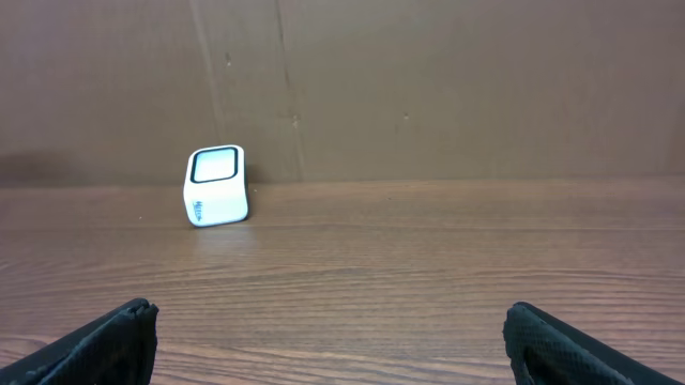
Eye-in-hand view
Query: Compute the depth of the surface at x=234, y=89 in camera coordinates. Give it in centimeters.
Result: 60.5 centimeters
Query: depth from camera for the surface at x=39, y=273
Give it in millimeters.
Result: 452 millimeters
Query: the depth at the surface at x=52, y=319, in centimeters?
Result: 37.2 centimeters
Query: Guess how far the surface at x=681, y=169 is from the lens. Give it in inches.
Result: 21.7 inches
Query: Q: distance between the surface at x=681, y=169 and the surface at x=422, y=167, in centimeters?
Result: 40.6 centimeters
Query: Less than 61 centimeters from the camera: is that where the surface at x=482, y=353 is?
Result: yes
